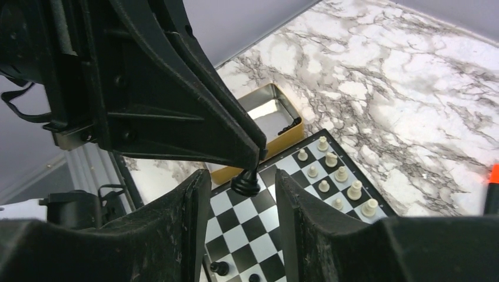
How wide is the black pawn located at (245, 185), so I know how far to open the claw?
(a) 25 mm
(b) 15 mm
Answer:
b
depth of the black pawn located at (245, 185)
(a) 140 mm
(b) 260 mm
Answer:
a
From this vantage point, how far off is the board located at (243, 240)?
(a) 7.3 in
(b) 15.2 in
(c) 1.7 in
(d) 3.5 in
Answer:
b
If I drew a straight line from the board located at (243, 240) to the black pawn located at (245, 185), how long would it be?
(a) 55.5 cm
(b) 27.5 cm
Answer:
b
